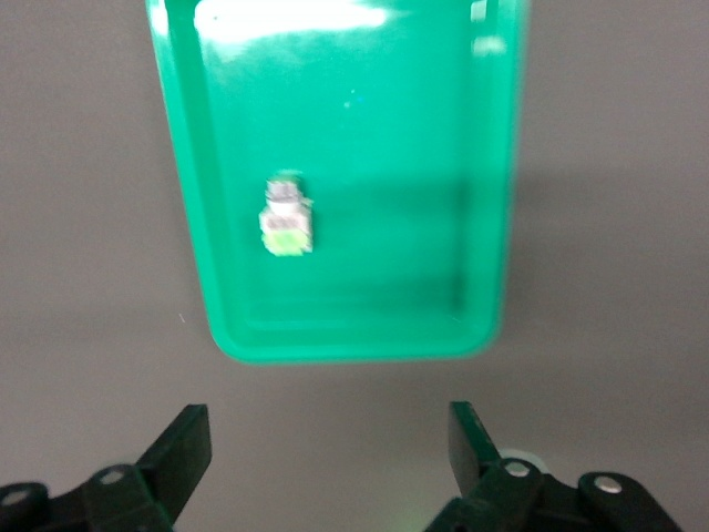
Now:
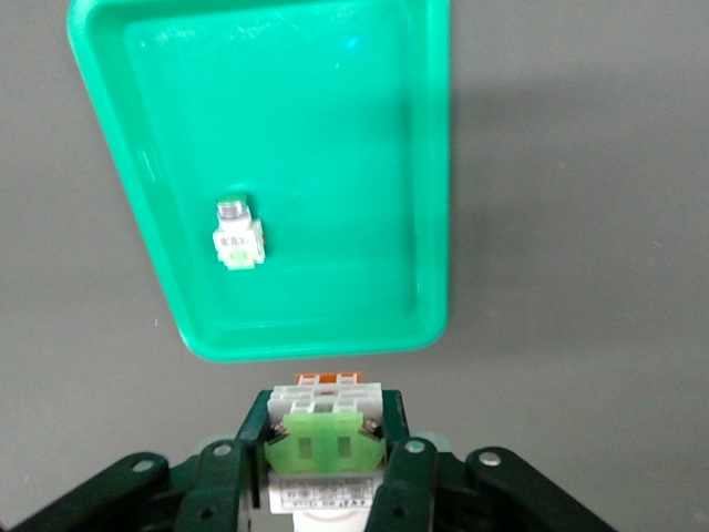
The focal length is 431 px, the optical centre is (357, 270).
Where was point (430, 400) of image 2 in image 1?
hidden
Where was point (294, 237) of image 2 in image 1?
[342, 228]
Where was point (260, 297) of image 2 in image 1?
[299, 294]
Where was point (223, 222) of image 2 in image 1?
[272, 202]
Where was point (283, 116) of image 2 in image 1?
[345, 98]
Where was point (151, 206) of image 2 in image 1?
[200, 182]
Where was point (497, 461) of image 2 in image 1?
on the gripper
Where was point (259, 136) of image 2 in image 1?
[319, 117]
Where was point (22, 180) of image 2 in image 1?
[66, 152]
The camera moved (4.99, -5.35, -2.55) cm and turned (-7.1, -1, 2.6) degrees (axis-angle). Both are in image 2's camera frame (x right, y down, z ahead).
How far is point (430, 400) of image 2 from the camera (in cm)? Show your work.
In image 1: hidden, so can't triangulate
Depth ≈ 51.1 cm
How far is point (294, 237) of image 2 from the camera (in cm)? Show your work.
In image 1: (342, 228)
Lens distortion: small
With the camera's turn undone = (342, 228) rotated by (7.1, 1, -2.6) degrees = (346, 174)
Shift in y = 174 - 237 = -63 px
Pixels from centre = 174 - 270 = -96 px
Depth = (focal length × move down - pixels from centre × move ahead) / shift = (431 × (-5.35) - (-96) × (-2.55)) / (-63) = (-2305.85 - 244.8) / (-63) = -2550.65 / (-63) = 40.5 cm
